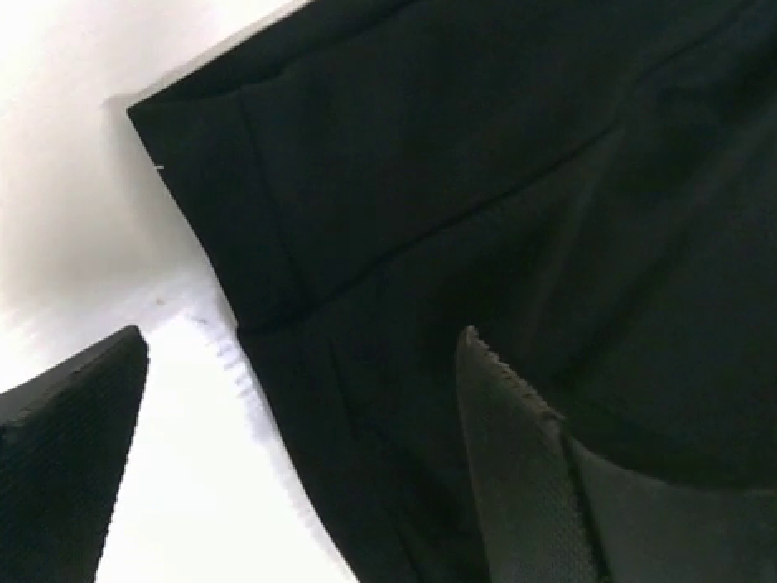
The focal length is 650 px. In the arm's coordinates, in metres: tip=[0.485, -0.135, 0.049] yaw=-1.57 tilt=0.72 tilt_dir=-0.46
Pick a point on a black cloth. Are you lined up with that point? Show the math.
Black cloth: pixel (557, 133)
Where the gripper would land if it went straight down: (257, 295)
Error right in the picture ≈ 0.093 m
Error up in the picture ≈ 0.044 m
Picture right, in the arm's axes = (cos(yaw), sin(yaw)) = (cos(-1.57), sin(-1.57)) = (0.001, -1.000)
Picture up, in the arm's axes = (-sin(yaw), cos(yaw)) = (1.000, 0.001)
Move = error right * picture right + error up * picture up = 0.093 * (0.001, -1.000) + 0.044 * (1.000, 0.001) = (0.044, -0.093) m
Goal = tip + move = (0.485, -0.135) + (0.044, -0.093) = (0.529, -0.228) m
Distance to move = sqrt(0.044^2 + (-0.093)^2) = 0.103 m
Lined up (within 0.02 m)? 0.103 >= 0.02, so no
